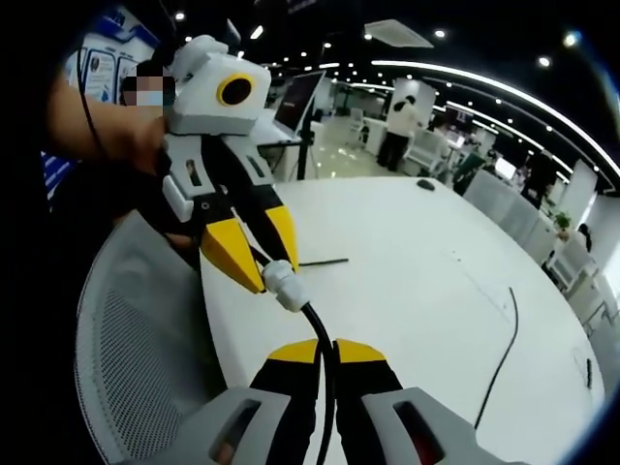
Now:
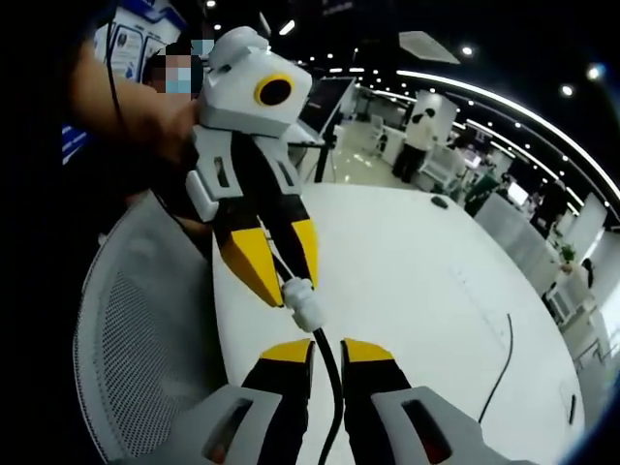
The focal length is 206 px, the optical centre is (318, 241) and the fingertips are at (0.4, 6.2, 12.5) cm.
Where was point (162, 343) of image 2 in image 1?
[158, 354]
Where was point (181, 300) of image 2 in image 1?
[174, 315]
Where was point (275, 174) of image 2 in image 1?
[246, 168]
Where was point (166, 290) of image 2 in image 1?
[158, 307]
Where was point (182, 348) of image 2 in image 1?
[179, 359]
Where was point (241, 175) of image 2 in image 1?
[213, 173]
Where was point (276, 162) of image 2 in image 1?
[246, 157]
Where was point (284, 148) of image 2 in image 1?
[253, 144]
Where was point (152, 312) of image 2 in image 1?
[147, 326]
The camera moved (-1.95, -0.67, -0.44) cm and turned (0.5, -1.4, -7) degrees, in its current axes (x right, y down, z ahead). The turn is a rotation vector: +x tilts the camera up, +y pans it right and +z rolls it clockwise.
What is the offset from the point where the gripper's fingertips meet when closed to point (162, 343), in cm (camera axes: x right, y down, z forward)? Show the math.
In image 1: (158, 354)
Lens distortion: too large to triangulate
Depth: about 17.9 cm
Right of the camera: about -19.8 cm
Down from the camera: about 13.0 cm
From the fingertips = (right, down, depth) - fingertips = (-19.8, 13.0, 17.9) - (0.4, 6.2, 12.5) = (-20.2, 6.8, 5.4) cm
Between the fingers? no
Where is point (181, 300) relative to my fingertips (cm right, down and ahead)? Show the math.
In image 1: (174, 315)
Lens distortion: too large to triangulate
Depth: about 25.3 cm
Right of the camera: about -20.9 cm
Down from the camera: about 9.1 cm
From the fingertips = (right, down, depth) - fingertips = (-20.9, 9.1, 25.3) - (0.4, 6.2, 12.5) = (-21.3, 2.9, 12.8) cm
Between the fingers? no
